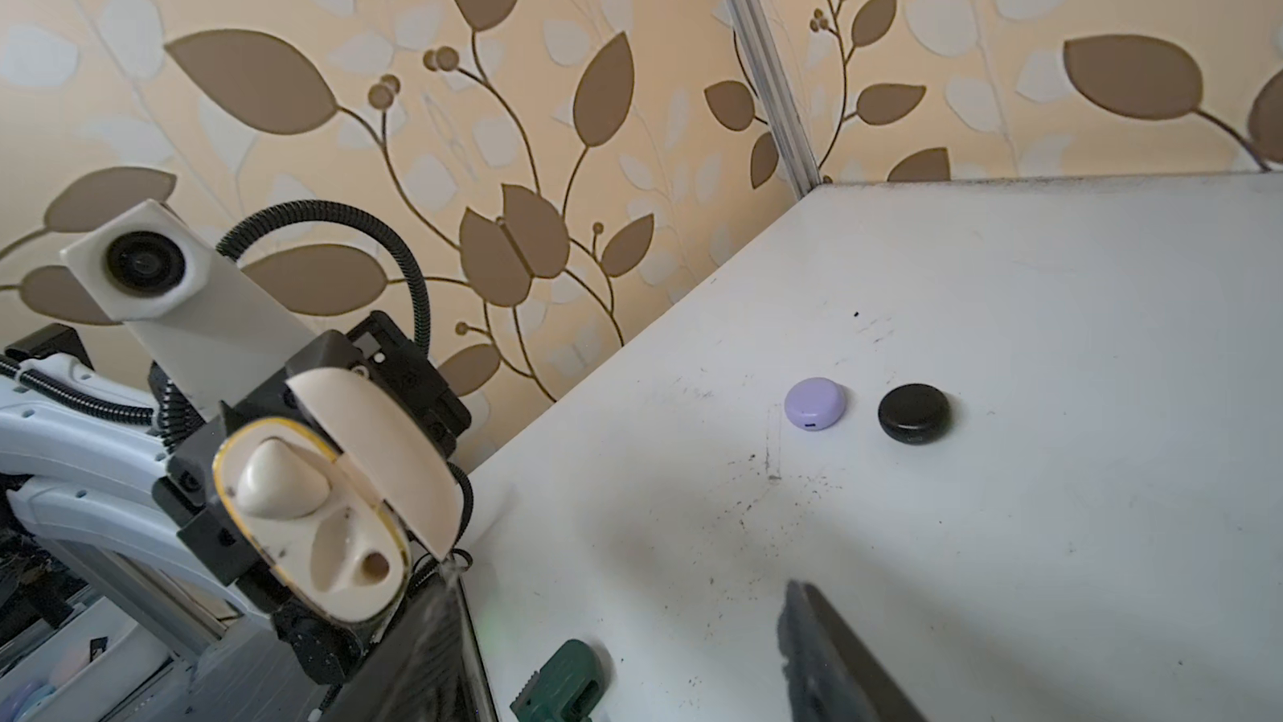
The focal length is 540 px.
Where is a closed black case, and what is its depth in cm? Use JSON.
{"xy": [915, 411], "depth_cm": 39.9}
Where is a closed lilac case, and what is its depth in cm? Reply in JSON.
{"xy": [816, 404], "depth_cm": 45.6}
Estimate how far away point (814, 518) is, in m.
0.39
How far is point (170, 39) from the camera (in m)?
0.55
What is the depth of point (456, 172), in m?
0.69
